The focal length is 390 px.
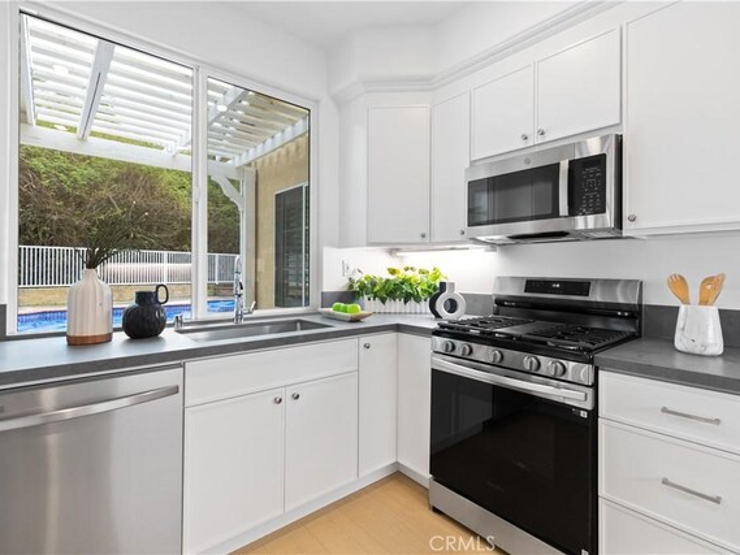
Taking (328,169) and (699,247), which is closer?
(699,247)

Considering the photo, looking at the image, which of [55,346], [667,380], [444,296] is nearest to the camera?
[667,380]

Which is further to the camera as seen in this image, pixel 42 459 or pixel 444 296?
pixel 444 296

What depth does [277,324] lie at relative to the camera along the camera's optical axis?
8.10 feet

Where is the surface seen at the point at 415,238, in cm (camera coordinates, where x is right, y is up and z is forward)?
(30, 26, 252)

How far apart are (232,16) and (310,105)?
70 cm

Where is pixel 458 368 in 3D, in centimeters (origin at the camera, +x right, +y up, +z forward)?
(44, -45, 189)

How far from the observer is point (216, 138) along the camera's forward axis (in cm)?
244

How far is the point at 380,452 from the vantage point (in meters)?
2.26

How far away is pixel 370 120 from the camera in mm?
2599

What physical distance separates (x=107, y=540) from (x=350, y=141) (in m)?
2.46

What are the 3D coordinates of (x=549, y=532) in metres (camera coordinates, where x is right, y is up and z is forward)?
(0.72, -1.02, 1.52)

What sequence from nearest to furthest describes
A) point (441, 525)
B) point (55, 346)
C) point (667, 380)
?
point (667, 380)
point (55, 346)
point (441, 525)

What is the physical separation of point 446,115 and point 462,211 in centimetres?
63

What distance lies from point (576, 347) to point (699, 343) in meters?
0.43

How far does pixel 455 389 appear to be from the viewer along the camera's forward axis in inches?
75.6

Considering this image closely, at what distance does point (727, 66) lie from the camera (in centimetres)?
136

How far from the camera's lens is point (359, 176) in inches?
105

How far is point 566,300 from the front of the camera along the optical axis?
6.74 feet

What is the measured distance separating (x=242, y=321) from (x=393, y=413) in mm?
1073

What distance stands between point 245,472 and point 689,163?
2.25 meters

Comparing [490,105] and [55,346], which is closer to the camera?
[55,346]

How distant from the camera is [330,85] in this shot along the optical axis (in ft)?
9.18
